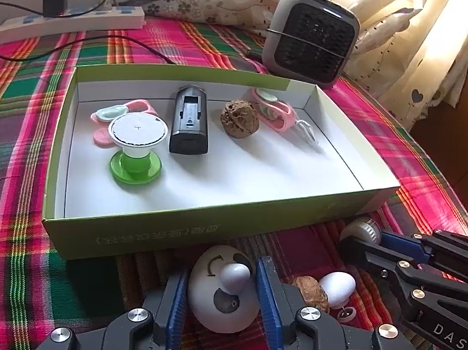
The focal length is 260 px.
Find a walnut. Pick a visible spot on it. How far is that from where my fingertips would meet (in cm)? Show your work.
Where the fingertips would meet: at (221, 266), depth ~ 13.1 cm
Walnut: at (239, 118), depth ~ 19.3 cm
Ahead = object depth - fingertip depth = 19.3 - 13.1 = 6.2 cm
Right of the fingertips ~ 1.4 cm
Down from the fingertips ~ -9.6 cm
Total distance = sqrt(ahead**2 + right**2 + down**2) = sqrt(6.2**2 + 1.4**2 + (-9.6)**2) = 11.5 cm
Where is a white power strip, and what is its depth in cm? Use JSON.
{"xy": [69, 23], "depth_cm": 27.9}
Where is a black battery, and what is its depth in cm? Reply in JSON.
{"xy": [189, 121], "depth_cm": 17.2}
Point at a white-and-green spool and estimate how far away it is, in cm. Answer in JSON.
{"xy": [136, 147], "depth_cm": 12.9}
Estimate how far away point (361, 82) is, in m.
0.670
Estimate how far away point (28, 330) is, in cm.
8.7
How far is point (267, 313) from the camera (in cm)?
8.6
